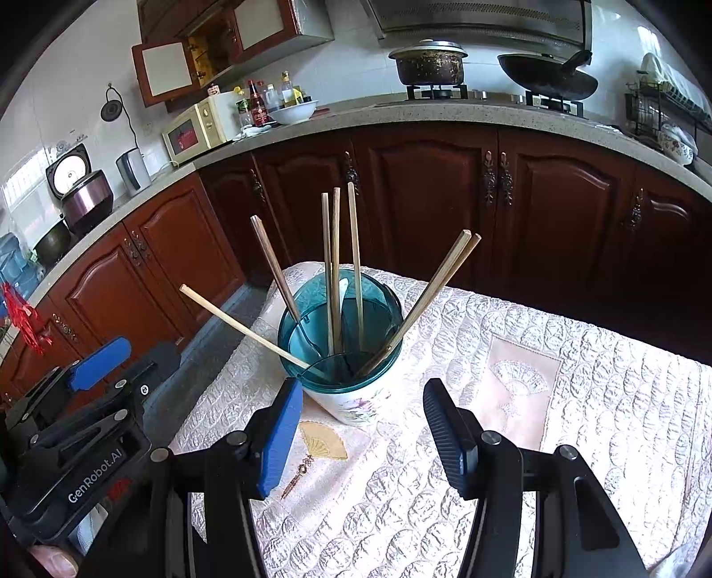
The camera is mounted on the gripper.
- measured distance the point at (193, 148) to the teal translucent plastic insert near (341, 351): 1.480 m
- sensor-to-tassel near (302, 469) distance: 0.274 m
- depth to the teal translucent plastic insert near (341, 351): 0.289 m
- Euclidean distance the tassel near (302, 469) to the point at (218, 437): 0.133 m
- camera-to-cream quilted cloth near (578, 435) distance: 0.222 m
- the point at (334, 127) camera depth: 0.632 m
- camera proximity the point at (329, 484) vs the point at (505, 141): the point at (329, 484)
